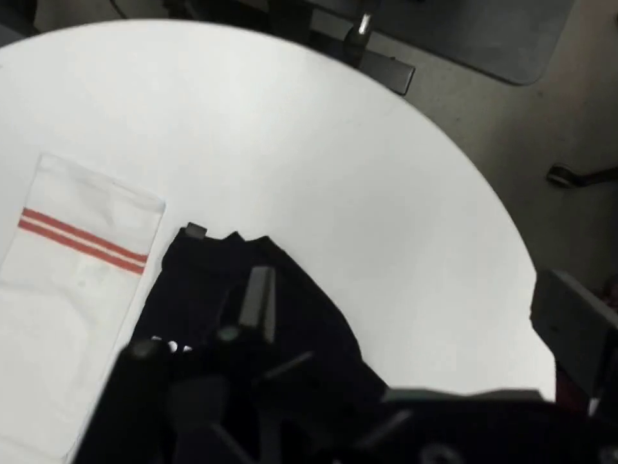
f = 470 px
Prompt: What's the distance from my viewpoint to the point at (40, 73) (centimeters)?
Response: 49.7 centimeters

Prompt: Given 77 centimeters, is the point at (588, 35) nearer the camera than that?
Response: no

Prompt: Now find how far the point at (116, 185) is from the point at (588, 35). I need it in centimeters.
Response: 128.3 centimeters

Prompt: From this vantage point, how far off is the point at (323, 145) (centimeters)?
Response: 51.4 centimeters

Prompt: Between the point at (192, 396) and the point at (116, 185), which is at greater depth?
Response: the point at (116, 185)

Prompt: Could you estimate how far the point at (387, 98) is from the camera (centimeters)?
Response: 50.5 centimeters

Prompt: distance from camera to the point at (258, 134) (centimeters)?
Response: 51.1 centimeters

